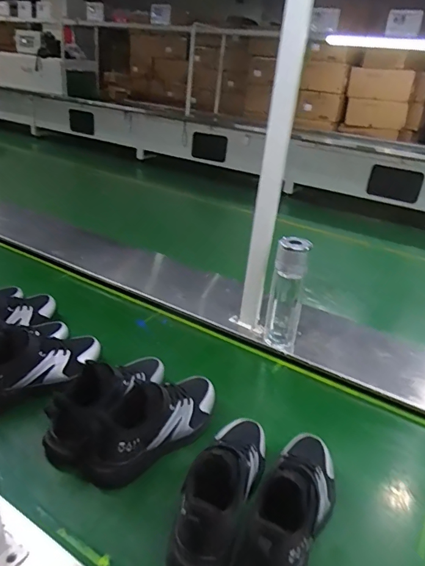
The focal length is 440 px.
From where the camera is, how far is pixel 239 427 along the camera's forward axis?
0.722 metres

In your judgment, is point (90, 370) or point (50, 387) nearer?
point (90, 370)

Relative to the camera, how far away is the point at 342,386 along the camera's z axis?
92.5cm

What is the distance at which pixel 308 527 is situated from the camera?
1.738 feet

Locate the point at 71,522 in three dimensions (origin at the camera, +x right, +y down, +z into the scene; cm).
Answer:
(-19.3, 32.8, 59.7)

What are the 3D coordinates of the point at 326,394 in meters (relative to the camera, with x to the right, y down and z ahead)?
(0.241, 0.237, 0.921)

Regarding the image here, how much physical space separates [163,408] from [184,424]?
75 millimetres

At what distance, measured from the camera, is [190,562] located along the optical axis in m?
0.531

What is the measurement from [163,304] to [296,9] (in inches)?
28.03

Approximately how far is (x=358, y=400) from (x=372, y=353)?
0.247 metres

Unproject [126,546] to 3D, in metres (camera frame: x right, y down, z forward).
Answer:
(-0.115, 0.351, 0.580)

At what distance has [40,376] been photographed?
2.587 feet

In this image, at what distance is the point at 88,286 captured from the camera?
44.83 inches

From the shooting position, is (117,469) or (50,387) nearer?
(117,469)

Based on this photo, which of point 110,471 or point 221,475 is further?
point 110,471

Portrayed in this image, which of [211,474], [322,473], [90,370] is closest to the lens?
[211,474]

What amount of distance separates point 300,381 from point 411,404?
0.733 feet

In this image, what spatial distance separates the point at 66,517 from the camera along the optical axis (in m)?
0.604

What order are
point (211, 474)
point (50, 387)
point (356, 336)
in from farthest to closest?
point (356, 336) > point (50, 387) > point (211, 474)

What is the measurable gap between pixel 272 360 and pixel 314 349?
171 mm

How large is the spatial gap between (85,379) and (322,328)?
62.4cm

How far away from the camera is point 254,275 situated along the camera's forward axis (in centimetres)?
100.6

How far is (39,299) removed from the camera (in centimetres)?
99.7
